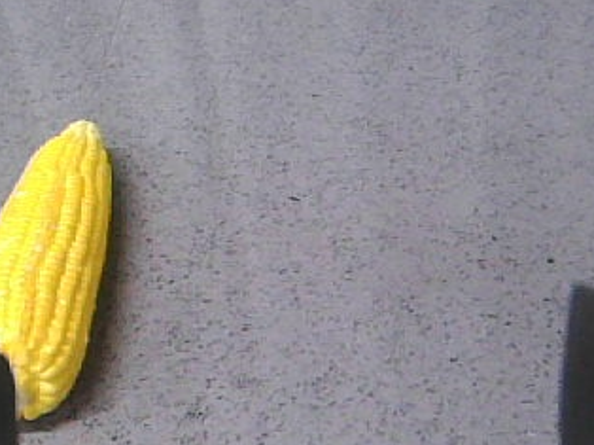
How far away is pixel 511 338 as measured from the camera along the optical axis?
38.5 cm

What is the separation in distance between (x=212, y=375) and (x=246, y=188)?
0.123 metres

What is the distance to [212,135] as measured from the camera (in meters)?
0.516

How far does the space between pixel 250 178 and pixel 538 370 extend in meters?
0.180

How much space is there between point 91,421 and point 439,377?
0.137m

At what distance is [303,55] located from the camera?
0.576 m

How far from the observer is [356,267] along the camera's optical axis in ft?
1.392

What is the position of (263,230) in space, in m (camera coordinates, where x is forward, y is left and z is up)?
(0.449, 0.016, -0.004)

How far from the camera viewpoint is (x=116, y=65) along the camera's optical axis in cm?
58.8

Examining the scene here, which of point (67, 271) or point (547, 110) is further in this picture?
point (547, 110)

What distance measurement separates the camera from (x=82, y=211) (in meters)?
0.412

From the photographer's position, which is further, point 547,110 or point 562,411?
point 547,110

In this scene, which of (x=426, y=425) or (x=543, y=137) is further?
(x=543, y=137)

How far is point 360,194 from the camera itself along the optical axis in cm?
46.4

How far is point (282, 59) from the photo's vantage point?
1.882 feet

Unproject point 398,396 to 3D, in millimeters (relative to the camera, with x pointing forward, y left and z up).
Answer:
(367, -39, -66)

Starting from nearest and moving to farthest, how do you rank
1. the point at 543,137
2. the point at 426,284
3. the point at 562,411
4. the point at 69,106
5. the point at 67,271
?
the point at 562,411
the point at 67,271
the point at 426,284
the point at 543,137
the point at 69,106

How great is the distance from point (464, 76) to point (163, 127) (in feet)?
0.580

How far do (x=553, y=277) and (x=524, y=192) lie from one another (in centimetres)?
5.9

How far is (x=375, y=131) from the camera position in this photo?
50.5 centimetres

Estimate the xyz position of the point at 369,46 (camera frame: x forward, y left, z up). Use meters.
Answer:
(0.576, -0.046, 0.110)

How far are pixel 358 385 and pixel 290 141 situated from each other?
0.173 meters

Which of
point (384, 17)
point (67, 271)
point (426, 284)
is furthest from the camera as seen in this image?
point (384, 17)
